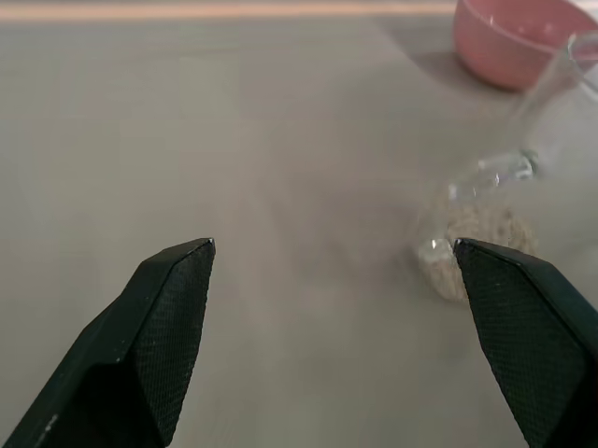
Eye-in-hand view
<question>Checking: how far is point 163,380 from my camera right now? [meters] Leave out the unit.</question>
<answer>0.065</answer>
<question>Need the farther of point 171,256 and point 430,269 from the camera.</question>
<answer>point 430,269</answer>
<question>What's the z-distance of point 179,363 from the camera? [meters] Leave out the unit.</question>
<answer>0.072</answer>
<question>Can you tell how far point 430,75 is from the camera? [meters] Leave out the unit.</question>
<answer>0.332</answer>
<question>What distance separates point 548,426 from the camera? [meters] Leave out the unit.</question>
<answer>0.064</answer>
